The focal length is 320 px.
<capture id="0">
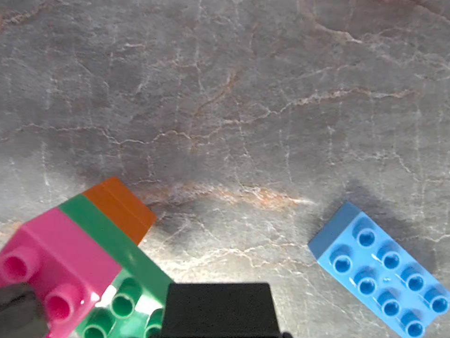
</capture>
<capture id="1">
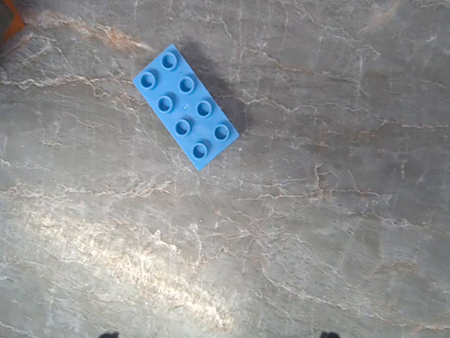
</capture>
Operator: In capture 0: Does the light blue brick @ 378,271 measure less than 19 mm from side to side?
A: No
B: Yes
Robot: A
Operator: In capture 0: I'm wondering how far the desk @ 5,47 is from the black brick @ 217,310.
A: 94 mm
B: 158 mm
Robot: B
